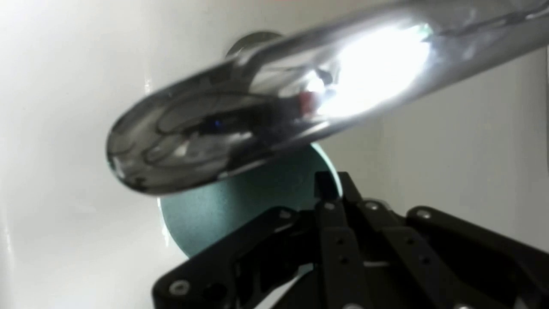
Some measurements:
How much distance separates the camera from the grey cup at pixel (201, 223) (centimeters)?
17.2cm
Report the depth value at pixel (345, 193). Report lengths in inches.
5.6in
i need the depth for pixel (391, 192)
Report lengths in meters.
0.401m
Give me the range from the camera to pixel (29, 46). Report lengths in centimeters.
36.2cm
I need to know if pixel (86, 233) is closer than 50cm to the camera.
yes
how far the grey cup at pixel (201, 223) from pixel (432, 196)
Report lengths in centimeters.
26.2cm
